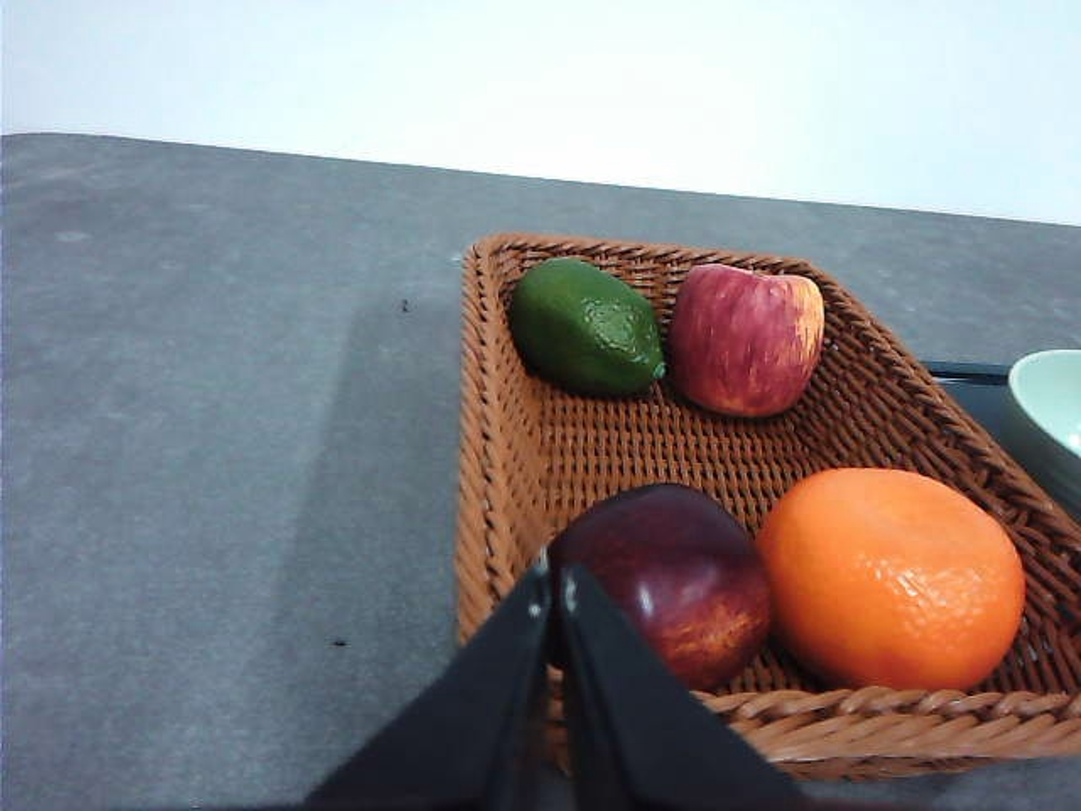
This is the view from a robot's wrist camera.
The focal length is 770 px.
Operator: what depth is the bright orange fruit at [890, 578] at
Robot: 21.3 cm
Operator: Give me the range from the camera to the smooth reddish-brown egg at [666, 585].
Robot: 19.9 cm
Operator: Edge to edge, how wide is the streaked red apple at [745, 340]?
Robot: 6.8 cm
